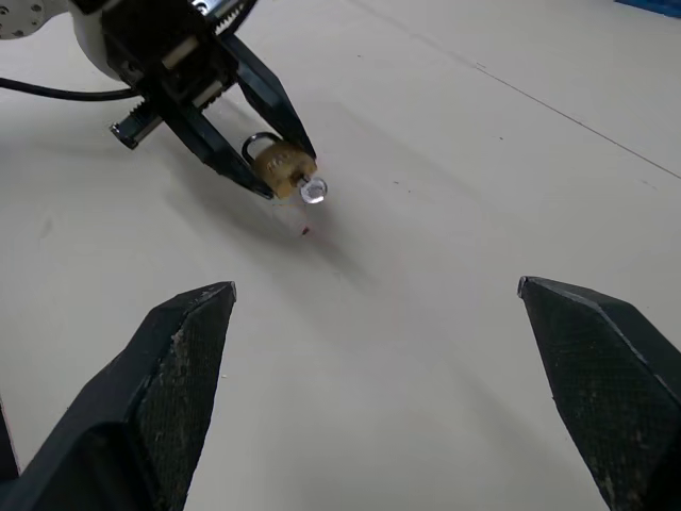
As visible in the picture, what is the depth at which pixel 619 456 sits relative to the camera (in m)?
0.067

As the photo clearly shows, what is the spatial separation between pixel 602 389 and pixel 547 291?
25 millimetres

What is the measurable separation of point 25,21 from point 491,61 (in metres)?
0.349

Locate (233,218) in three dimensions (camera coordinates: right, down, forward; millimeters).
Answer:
(-60, -22, 250)

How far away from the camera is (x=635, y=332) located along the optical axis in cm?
6.7

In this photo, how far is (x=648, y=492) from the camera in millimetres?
61

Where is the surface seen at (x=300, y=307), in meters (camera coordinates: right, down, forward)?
(-0.017, 0.026, 0.213)

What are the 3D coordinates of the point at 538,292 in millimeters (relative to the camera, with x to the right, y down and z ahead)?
(46, 8, 94)

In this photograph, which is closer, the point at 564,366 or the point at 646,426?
the point at 646,426

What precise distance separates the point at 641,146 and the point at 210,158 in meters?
0.296

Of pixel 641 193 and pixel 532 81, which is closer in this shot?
pixel 641 193

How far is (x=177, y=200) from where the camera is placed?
0.850ft

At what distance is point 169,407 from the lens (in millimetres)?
66

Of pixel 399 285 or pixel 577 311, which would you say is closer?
pixel 577 311

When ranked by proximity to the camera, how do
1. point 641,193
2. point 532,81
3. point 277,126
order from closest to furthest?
point 277,126 < point 641,193 < point 532,81

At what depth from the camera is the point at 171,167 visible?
0.277 meters

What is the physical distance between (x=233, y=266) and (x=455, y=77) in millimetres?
259

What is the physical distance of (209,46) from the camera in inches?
8.02

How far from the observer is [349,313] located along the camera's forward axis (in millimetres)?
211

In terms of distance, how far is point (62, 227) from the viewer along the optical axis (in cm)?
24.6

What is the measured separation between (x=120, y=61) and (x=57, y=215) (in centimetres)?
11.0

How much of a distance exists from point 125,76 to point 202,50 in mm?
42

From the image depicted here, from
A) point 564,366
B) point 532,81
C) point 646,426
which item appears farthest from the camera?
point 532,81
